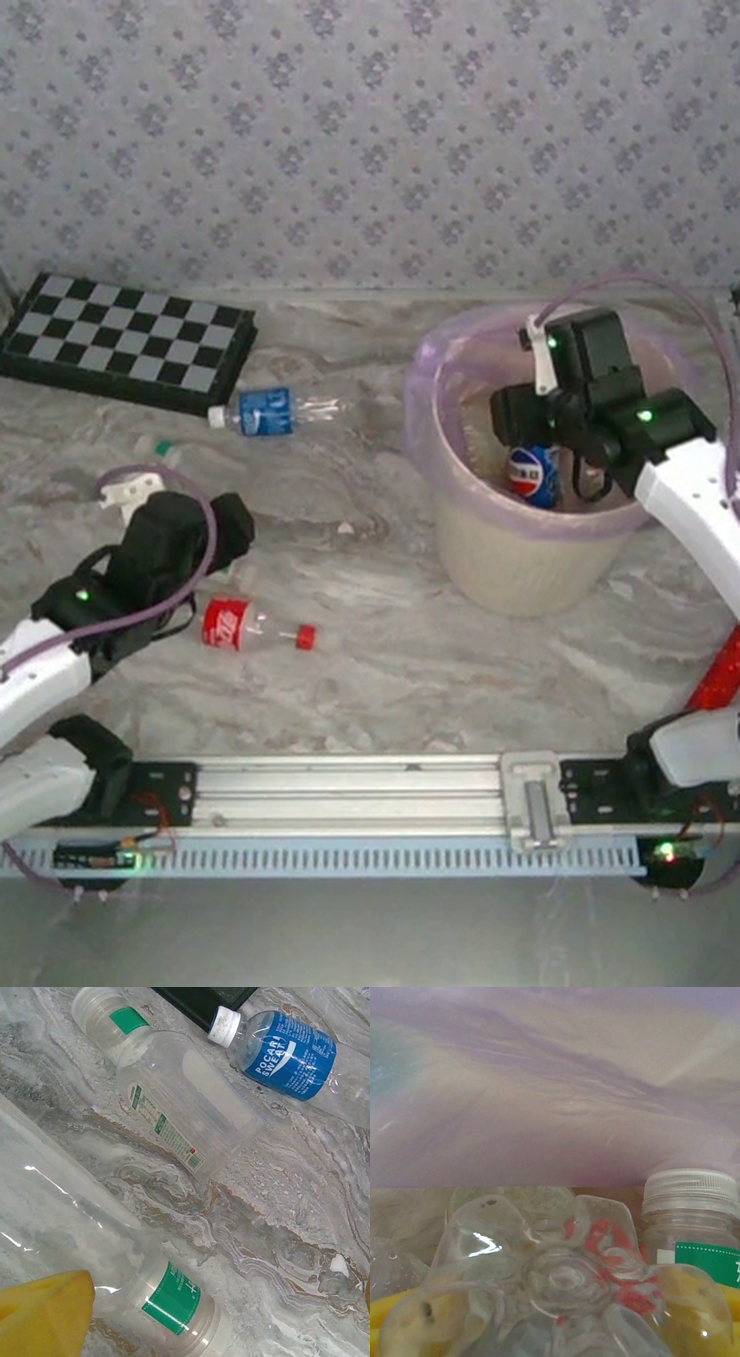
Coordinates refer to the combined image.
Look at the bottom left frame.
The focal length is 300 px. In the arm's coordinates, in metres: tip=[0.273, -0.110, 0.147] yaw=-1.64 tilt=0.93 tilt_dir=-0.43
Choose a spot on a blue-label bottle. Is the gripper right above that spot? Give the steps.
Blue-label bottle: at (290, 1056)
Where the gripper would land: (162, 1291)
Error right in the image ~ 0.094 m
Error up in the image ~ 0.190 m
Image right, in the arm's axes = (cos(yaw), sin(yaw)) = (cos(-1.64), sin(-1.64)) = (-0.069, -0.998)
Image up, in the arm's axes = (-sin(yaw), cos(yaw)) = (0.998, -0.069)
Move = error right * image right + error up * image up = 0.094 * (-0.069, -0.998) + 0.190 * (0.998, -0.069) = (0.183, -0.107) m
New position = tip + move = (0.273, -0.110) + (0.183, -0.107) = (0.456, -0.217) m
Distance to move = sqrt(0.183**2 + (-0.107)**2) = 0.212 m
Lined up (within 0.02 m)? 0.212 >= 0.02, so no
